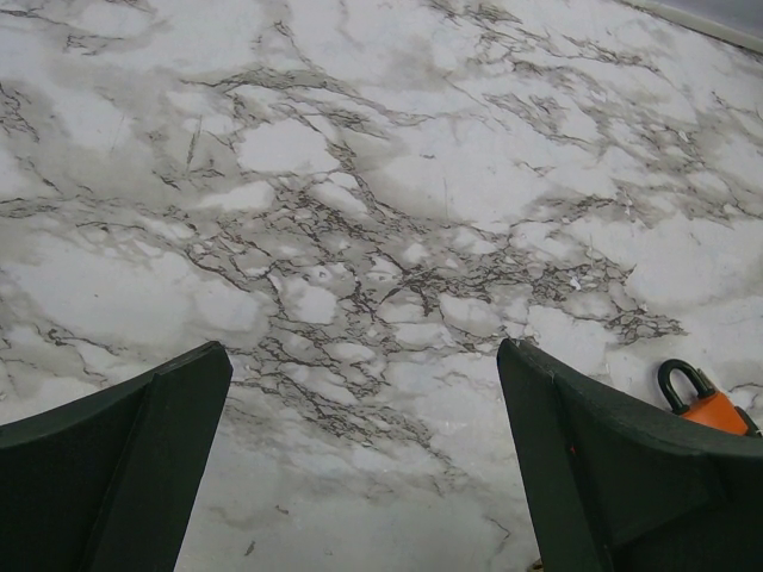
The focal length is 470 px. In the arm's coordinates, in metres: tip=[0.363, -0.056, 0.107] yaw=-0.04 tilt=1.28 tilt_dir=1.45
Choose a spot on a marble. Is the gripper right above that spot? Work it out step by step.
Marble: at (359, 191)
Where the gripper would land: (315, 399)
Gap right in the image ≈ 0.019 m
Gap up in the image ≈ 0.124 m
Image right, in the arm's axes = (cos(yaw), sin(yaw)) = (cos(-0.04), sin(-0.04)) = (0.999, -0.040)
Image up, in the arm's axes = (-sin(yaw), cos(yaw)) = (0.040, 0.999)
Move = gap right * image right + gap up * image up = 0.019 * (0.999, -0.040) + 0.124 * (0.040, 0.999) = (0.024, 0.123) m
Goal = tip + move = (0.363, -0.056) + (0.024, 0.123) = (0.387, 0.067) m
Distance to move = sqrt(0.024^2 + 0.123^2) = 0.125 m
Lined up (within 0.02 m)? 0.125 >= 0.02, so no
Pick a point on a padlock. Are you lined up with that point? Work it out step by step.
Padlock: at (713, 410)
Where the gripper would land: (315, 399)
Gap right in the image ≈ 0.238 m
Gap up in the image ≈ 0.002 m
Image right, in the arm's axes = (cos(yaw), sin(yaw)) = (cos(-0.04), sin(-0.04)) = (0.999, -0.040)
Image up, in the arm's axes = (-sin(yaw), cos(yaw)) = (0.040, 0.999)
Move = gap right * image right + gap up * image up = 0.238 * (0.999, -0.040) + 0.002 * (0.040, 0.999) = (0.238, -0.008) m
Goal = tip + move = (0.363, -0.056) + (0.238, -0.008) = (0.601, -0.064) m
Distance to move = sqrt(0.238^2 + (-0.008)^2) = 0.238 m
Lined up (within 0.02 m)? 0.238 >= 0.02, so no
